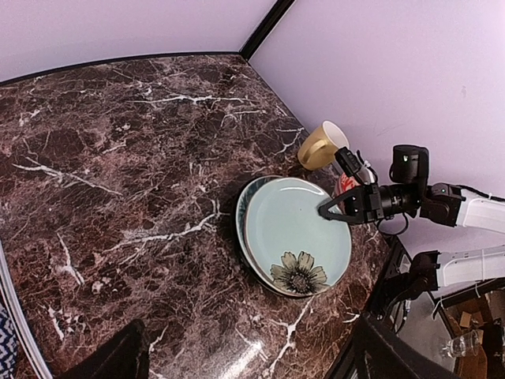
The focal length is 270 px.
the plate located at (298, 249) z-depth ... 43 centimetres.
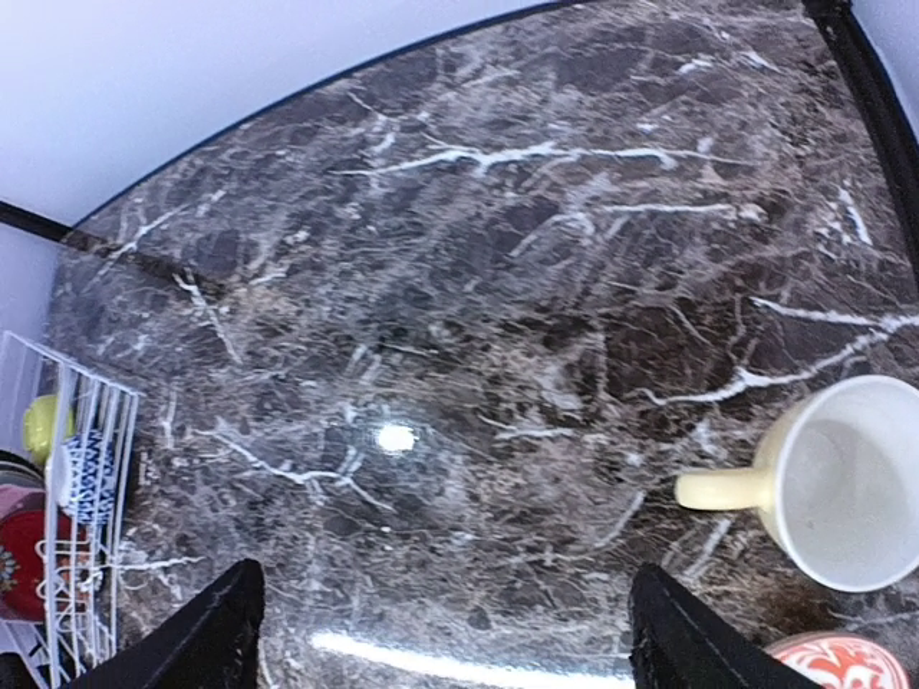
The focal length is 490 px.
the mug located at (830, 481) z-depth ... 21 centimetres.
